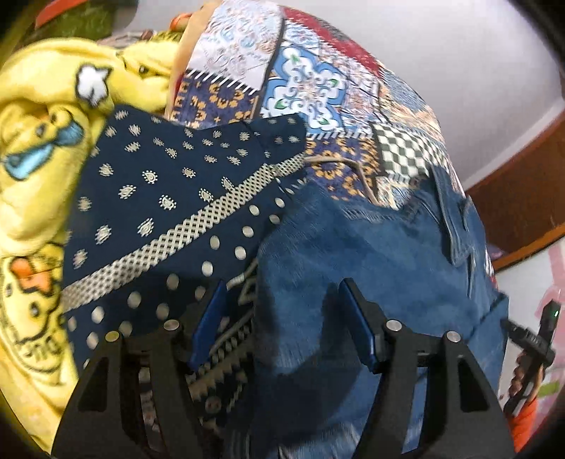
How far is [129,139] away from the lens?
0.12 meters

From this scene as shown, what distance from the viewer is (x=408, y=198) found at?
235 millimetres

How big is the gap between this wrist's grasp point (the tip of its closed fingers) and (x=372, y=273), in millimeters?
60

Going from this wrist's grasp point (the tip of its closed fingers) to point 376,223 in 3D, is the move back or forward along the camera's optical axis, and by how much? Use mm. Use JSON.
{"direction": "forward", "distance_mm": 44}

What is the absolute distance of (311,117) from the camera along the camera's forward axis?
0.28m

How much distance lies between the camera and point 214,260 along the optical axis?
0.13 metres

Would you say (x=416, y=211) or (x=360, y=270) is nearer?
(x=360, y=270)

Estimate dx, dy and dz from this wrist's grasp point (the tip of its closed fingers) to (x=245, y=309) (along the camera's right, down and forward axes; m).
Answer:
(-0.024, 0.018, 0.001)

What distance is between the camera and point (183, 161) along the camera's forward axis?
148mm

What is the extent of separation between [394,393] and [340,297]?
65 millimetres

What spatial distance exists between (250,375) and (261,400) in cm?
3.2

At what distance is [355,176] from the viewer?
254mm

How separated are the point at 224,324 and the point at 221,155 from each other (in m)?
0.13

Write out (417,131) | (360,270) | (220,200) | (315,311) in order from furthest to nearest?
(417,131) > (220,200) > (360,270) > (315,311)

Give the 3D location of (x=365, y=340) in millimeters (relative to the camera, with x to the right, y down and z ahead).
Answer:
(32, 44, 71)

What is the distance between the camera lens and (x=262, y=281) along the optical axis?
0.353ft

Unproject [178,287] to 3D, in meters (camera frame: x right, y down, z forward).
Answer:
(-0.062, 0.035, 0.115)

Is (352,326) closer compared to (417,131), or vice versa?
(352,326)

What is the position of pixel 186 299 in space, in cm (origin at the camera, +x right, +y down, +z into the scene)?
(-5.7, 4.3, 11.5)

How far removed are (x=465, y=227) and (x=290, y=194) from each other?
0.721 feet

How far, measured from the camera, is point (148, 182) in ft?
0.41

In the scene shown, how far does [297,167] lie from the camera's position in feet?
0.75

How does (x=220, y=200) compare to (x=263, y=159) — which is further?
(x=263, y=159)

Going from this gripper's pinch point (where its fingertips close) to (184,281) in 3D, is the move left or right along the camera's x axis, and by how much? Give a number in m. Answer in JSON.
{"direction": "left", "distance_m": 0.059}

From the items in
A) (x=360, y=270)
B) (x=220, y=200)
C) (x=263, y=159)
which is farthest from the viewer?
(x=263, y=159)

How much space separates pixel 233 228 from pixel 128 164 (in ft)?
0.30

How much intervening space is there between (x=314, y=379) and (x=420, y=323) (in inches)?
3.95
